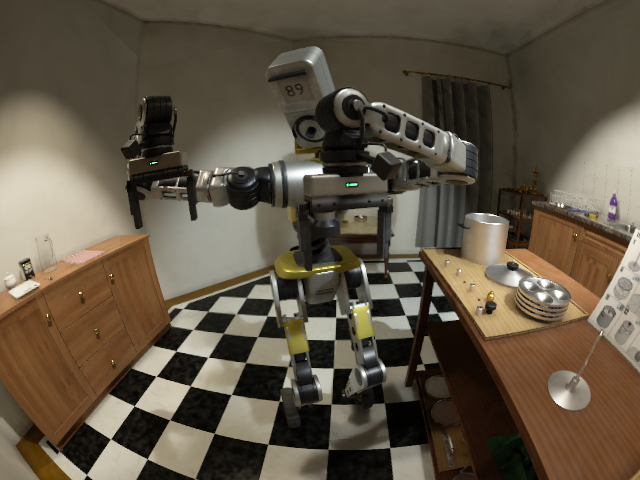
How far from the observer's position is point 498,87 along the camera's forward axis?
2.355 meters

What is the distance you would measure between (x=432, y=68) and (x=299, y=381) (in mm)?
3421

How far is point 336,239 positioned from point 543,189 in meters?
2.521

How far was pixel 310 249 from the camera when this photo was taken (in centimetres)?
34.9

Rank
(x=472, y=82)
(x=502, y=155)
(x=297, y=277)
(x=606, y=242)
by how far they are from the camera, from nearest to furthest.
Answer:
(x=297, y=277) < (x=606, y=242) < (x=472, y=82) < (x=502, y=155)

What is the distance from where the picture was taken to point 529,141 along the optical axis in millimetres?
2229

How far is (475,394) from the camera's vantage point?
64.7cm

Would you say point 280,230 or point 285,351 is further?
point 280,230

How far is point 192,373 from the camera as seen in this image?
132.0cm

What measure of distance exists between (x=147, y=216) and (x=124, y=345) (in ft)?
3.980

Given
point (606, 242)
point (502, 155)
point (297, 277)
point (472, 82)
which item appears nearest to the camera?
point (297, 277)

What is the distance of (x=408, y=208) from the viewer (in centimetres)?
301.4

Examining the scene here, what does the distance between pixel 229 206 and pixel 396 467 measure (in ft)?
8.403

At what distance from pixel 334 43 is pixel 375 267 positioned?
9.184 feet

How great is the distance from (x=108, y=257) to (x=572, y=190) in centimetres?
388.7

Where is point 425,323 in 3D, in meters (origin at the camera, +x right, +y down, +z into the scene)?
(0.487, 0.385, 1.062)

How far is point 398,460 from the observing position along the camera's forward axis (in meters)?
0.777

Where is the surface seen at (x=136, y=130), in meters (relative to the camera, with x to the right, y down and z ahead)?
(-0.381, -0.227, 0.397)

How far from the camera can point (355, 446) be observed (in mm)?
881

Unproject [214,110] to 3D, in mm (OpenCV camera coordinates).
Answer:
(-1058, -1299, 2173)

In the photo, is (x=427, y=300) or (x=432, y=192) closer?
(x=427, y=300)

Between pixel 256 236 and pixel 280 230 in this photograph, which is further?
pixel 280 230

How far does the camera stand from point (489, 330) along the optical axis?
0.468 m
